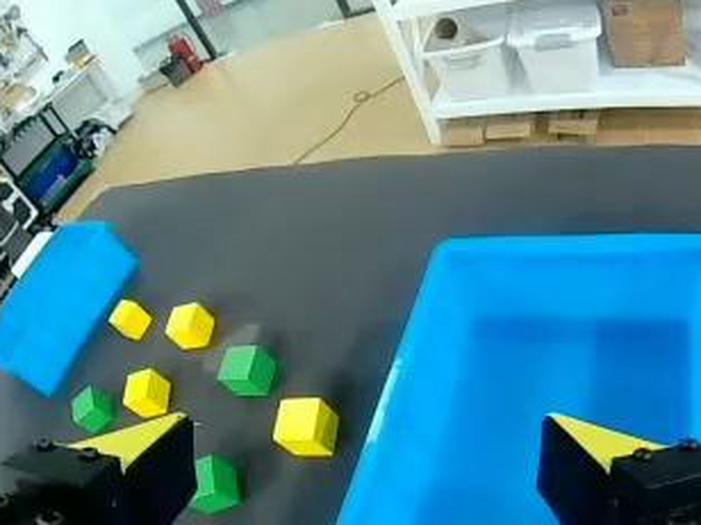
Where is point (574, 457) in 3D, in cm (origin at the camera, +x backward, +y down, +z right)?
(-8.7, 4.1, 4.6)

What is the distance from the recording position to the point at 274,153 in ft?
7.674

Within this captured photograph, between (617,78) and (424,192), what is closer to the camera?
(424,192)

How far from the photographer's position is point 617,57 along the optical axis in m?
1.304

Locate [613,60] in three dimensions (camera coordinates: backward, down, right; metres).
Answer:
(-1.322, -0.676, 0.861)

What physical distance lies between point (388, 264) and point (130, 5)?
16.329 ft

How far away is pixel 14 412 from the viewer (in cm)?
51.8

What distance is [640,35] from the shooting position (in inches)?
47.44

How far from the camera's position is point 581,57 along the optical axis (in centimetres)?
124.2

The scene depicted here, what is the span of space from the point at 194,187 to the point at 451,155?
397 millimetres

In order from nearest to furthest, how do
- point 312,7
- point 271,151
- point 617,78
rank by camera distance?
point 617,78, point 271,151, point 312,7

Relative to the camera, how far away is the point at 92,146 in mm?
3977

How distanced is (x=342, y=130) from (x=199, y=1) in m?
2.689

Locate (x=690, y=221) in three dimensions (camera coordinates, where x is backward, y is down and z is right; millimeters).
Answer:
(-293, -30, 252)

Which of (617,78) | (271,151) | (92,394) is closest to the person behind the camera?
(92,394)

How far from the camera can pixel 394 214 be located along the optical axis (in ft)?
1.461

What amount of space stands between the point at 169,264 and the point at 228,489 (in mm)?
338

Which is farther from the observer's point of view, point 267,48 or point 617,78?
point 267,48

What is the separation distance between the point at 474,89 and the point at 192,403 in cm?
145.6

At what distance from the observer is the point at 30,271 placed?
1.959ft

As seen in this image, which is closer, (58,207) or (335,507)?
(335,507)

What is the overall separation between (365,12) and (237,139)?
1.569 metres

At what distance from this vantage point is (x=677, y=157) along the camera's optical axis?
1.102 ft
